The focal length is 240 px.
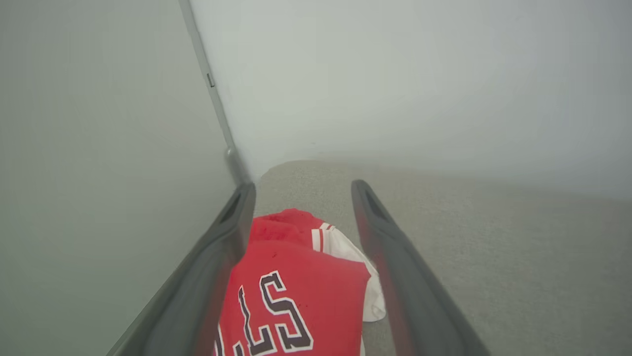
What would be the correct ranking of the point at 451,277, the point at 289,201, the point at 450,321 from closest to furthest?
the point at 450,321
the point at 451,277
the point at 289,201

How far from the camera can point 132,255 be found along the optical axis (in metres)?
0.494

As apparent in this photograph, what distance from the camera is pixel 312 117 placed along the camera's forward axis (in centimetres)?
62.9

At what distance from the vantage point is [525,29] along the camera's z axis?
0.390m

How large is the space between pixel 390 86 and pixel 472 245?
0.357 metres

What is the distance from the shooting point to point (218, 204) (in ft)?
2.458

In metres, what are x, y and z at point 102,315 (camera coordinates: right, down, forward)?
(-0.405, 0.278, 0.440)

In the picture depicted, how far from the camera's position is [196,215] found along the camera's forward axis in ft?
2.170

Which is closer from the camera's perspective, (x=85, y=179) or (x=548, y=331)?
(x=548, y=331)

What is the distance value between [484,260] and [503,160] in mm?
356

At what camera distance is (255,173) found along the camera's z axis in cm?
82.5

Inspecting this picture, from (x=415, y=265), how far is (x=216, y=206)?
2.462 ft

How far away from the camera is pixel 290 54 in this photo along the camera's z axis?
21.75 inches

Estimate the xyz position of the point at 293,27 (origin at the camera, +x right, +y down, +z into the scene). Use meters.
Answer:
(-0.045, -0.309, 0.517)

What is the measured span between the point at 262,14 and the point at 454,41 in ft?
1.297

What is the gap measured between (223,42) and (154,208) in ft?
1.402

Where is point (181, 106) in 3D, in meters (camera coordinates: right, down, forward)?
(-0.318, -0.155, 0.577)

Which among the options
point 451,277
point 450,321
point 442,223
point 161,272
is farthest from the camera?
point 161,272

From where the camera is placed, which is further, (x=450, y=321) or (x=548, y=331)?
(x=548, y=331)

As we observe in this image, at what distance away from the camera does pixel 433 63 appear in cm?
46.8

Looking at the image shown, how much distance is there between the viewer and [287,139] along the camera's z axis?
2.286 feet

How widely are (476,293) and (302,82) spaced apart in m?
0.520

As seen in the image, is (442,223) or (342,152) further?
(342,152)
